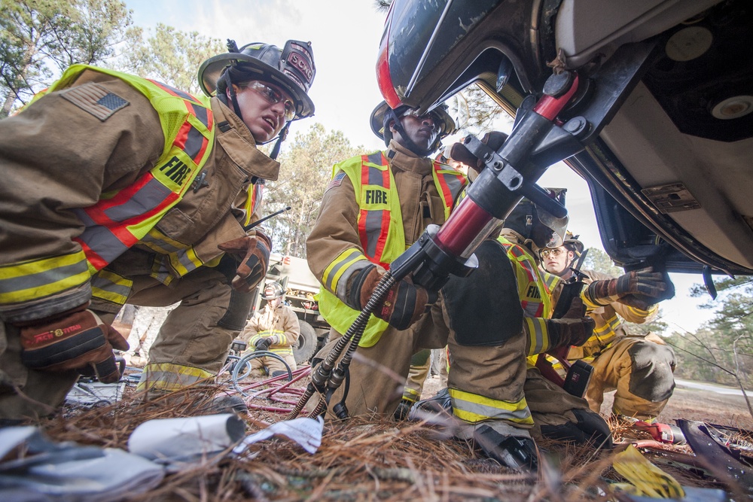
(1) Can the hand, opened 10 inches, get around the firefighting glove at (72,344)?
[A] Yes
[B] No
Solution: A
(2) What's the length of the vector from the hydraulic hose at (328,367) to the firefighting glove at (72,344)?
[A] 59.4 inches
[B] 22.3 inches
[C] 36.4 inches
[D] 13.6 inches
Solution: B
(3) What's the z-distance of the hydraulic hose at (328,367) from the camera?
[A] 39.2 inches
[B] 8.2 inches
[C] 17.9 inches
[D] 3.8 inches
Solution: A
